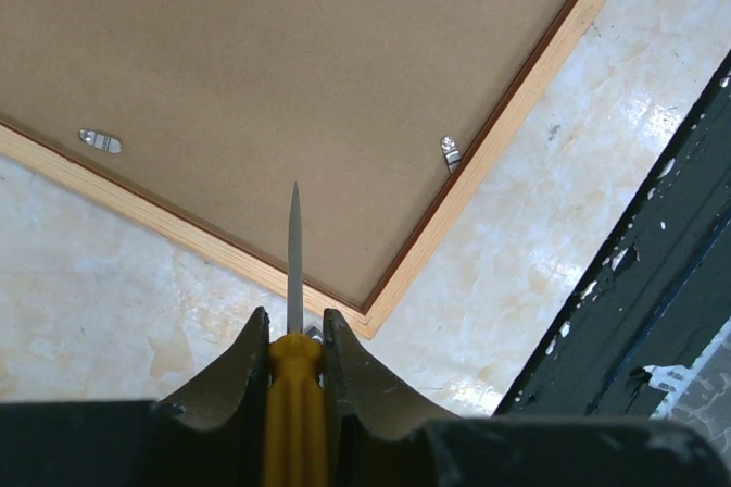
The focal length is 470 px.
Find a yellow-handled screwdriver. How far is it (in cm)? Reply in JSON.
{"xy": [297, 413], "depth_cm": 9.6}
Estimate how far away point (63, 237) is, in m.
0.280
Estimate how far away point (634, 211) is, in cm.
31.6
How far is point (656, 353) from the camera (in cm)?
35.0
